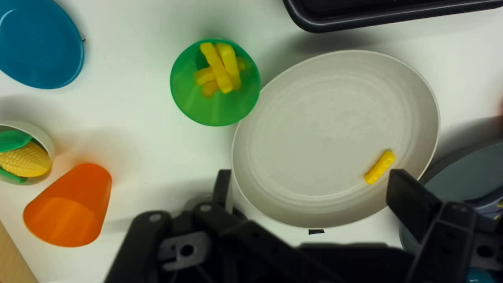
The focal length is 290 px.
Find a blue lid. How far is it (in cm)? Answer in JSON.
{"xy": [39, 43], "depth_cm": 28.8}
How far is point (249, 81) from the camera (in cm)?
27.8
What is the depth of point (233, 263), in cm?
9.5
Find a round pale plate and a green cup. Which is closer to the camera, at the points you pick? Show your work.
Round pale plate: pixel (322, 125), depth ≈ 35.9 cm
Green cup: pixel (214, 110), depth ≈ 28.6 cm
Depths: 28.6 < 35.9
Answer: green cup
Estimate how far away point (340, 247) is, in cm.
9.6
